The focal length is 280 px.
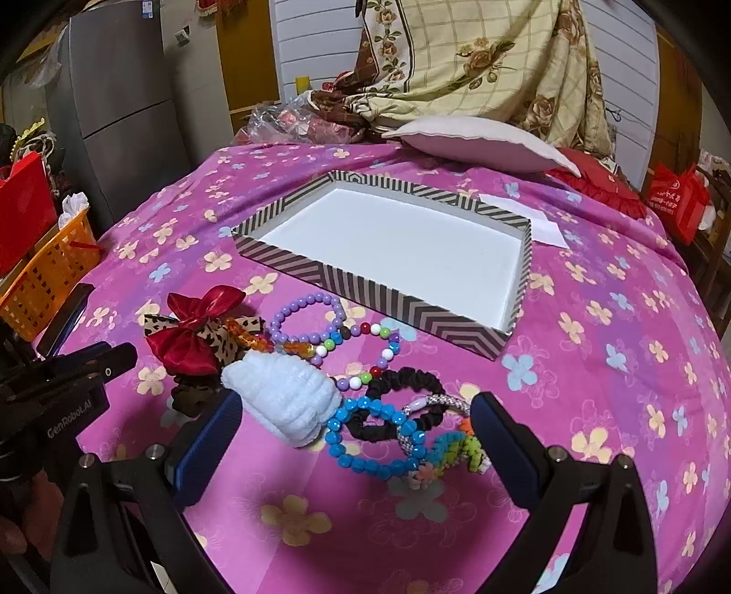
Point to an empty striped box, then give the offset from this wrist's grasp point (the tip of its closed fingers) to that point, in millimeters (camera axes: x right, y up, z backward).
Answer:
(366, 283), offset (11, 61, -112)

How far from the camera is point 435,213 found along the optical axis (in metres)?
0.384

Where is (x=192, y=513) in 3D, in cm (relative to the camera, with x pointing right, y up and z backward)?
(-11.8, -14.8, -14.0)

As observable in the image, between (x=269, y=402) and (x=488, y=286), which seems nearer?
(x=269, y=402)

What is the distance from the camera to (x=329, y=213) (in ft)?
1.310

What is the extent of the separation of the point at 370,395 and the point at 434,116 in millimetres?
601

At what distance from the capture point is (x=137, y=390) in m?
0.211

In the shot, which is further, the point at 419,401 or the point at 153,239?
the point at 153,239

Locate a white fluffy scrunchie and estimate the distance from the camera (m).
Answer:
(283,398), 0.169 m

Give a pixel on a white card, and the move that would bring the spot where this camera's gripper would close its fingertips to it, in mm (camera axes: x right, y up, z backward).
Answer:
(535,220), offset (292, 185, -233)

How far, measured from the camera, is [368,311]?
10.42 inches

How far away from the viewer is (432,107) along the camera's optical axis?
0.730m

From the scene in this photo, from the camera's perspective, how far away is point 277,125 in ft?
2.632

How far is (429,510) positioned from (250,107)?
1614 mm

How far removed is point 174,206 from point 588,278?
805mm

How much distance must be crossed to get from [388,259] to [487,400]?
0.239m

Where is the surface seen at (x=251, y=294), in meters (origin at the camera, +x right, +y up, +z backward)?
(-0.110, 0.020, -0.293)

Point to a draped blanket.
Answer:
(480,64)

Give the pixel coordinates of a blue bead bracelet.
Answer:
[366,439]

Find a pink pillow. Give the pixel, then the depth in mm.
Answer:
(480, 142), 437 mm

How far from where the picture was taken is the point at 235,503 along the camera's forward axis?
15.0cm

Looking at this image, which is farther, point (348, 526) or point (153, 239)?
point (153, 239)

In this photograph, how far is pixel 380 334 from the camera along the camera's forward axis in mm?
240
